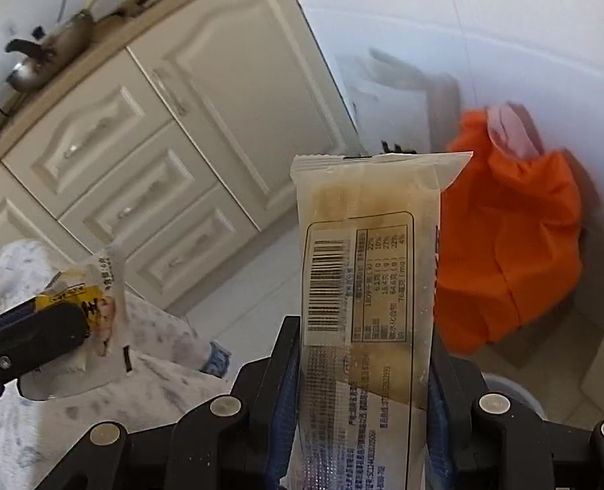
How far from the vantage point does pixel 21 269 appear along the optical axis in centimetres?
40.8

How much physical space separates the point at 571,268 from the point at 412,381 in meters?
0.512

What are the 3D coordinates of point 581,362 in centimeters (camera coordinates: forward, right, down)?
(68.9, 57.2, 25.9)

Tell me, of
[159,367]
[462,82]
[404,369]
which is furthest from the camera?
[462,82]

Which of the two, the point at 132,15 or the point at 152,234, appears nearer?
the point at 132,15

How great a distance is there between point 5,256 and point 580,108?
2.624 feet

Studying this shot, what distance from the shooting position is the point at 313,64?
1016 millimetres

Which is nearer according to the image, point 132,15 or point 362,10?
point 362,10

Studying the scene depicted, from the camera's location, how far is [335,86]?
1.084 meters

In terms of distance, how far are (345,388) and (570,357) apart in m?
0.848

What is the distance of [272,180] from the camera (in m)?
1.162

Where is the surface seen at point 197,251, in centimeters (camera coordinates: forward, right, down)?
(116.5, -30.5, 2.0)

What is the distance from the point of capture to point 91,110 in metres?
0.816

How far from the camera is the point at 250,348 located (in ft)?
3.606

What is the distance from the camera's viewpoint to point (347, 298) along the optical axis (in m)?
0.102

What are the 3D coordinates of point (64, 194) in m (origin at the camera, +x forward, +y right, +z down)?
(0.886, -0.589, -0.114)

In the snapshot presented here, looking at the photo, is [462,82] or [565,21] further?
[462,82]

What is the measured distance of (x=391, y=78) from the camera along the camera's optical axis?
0.687 m

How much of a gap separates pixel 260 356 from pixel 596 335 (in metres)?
0.829

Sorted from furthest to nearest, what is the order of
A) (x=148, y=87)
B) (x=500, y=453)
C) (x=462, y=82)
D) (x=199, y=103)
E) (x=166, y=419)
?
1. (x=199, y=103)
2. (x=148, y=87)
3. (x=462, y=82)
4. (x=166, y=419)
5. (x=500, y=453)

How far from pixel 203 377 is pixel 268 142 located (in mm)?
797

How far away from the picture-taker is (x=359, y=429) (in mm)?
92

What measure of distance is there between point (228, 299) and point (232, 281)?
62mm
